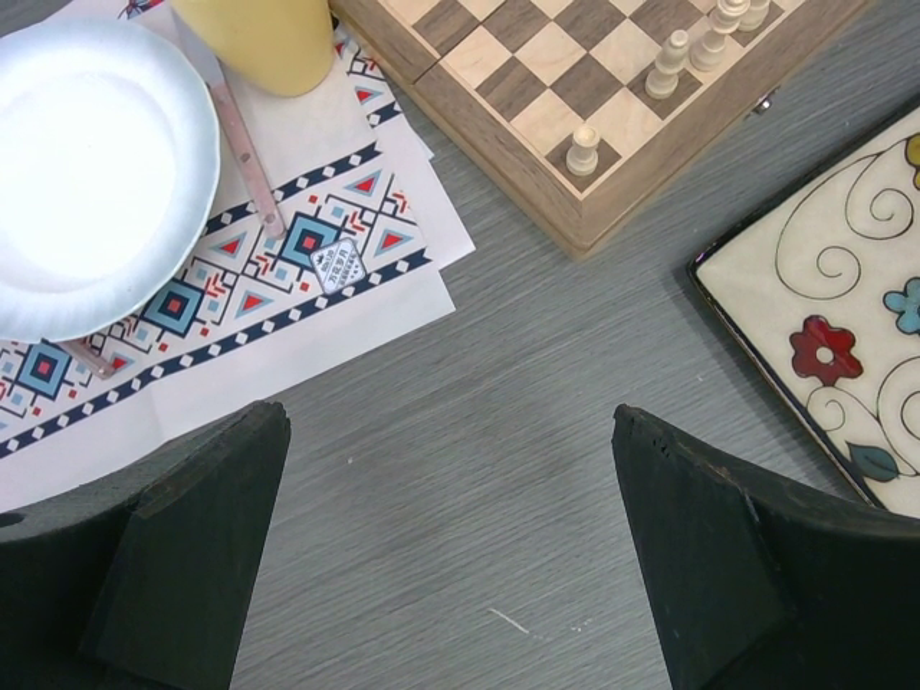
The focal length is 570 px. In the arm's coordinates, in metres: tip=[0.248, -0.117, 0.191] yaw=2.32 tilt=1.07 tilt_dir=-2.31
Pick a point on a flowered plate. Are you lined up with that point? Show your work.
Flowered plate: at (812, 281)
Spot straight below the gripper: (494, 437)
Gap right in the picture ~ 0.173 m
Gap up in the picture ~ 0.081 m
Picture right, in the arm's axes = (cos(yaw), sin(yaw)) = (cos(2.32), sin(2.32)) = (-0.681, 0.732)
Picture up, in the arm's axes = (-sin(yaw), cos(yaw)) = (-0.732, -0.681)
Move = gap right * picture right + gap up * picture up = 0.173 * (-0.681, 0.732) + 0.081 * (-0.732, -0.681) = (-0.177, 0.071) m
Goal = tip + move = (0.248, -0.117) + (-0.177, 0.071) = (0.071, -0.046) m
Length of the move = sqrt((-0.177)**2 + 0.071**2) = 0.191 m
Lined up (within 0.02 m)? 0.191 >= 0.02, so no
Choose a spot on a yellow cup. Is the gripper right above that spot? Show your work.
Yellow cup: at (276, 42)
Spot straight below the gripper: (494, 437)
Gap right in the picture ~ -0.113 m
Gap up in the picture ~ 0.213 m
Picture right, in the arm's axes = (cos(yaw), sin(yaw)) = (cos(2.32), sin(2.32)) = (-0.681, 0.732)
Picture up, in the arm's axes = (-sin(yaw), cos(yaw)) = (-0.732, -0.681)
Move = gap right * picture right + gap up * picture up = -0.113 * (-0.681, 0.732) + 0.213 * (-0.732, -0.681) = (-0.079, -0.228) m
Goal = tip + move = (0.248, -0.117) + (-0.079, -0.228) = (0.169, -0.345) m
Length of the move = sqrt((-0.079)**2 + (-0.228)**2) = 0.241 m
Lined up (within 0.02 m)? 0.241 >= 0.02, so no
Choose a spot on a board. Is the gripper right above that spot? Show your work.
Board: at (509, 75)
Spot straight below the gripper: (494, 437)
Gap right in the picture ~ 0.013 m
Gap up in the picture ~ 0.205 m
Picture right, in the arm's axes = (cos(yaw), sin(yaw)) = (cos(2.32), sin(2.32)) = (-0.681, 0.732)
Picture up, in the arm's axes = (-sin(yaw), cos(yaw)) = (-0.732, -0.681)
Move = gap right * picture right + gap up * picture up = 0.013 * (-0.681, 0.732) + 0.205 * (-0.732, -0.681) = (-0.159, -0.130) m
Goal = tip + move = (0.248, -0.117) + (-0.159, -0.130) = (0.089, -0.247) m
Length of the move = sqrt((-0.159)**2 + (-0.130)**2) = 0.205 m
Lined up (within 0.02 m)? 0.205 >= 0.02, so no
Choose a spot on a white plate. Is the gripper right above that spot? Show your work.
White plate: at (109, 132)
Spot straight below the gripper: (494, 437)
Gap right in the picture ~ -0.248 m
Gap up in the picture ~ 0.196 m
Picture right, in the arm's axes = (cos(yaw), sin(yaw)) = (cos(2.32), sin(2.32)) = (-0.681, 0.732)
Picture up, in the arm's axes = (-sin(yaw), cos(yaw)) = (-0.732, -0.681)
Move = gap right * picture right + gap up * picture up = -0.248 * (-0.681, 0.732) + 0.196 * (-0.732, -0.681) = (0.025, -0.315) m
Goal = tip + move = (0.248, -0.117) + (0.025, -0.315) = (0.273, -0.432) m
Length of the move = sqrt(0.025**2 + (-0.315)**2) = 0.316 m
Lined up (within 0.02 m)? 0.316 >= 0.02, so no
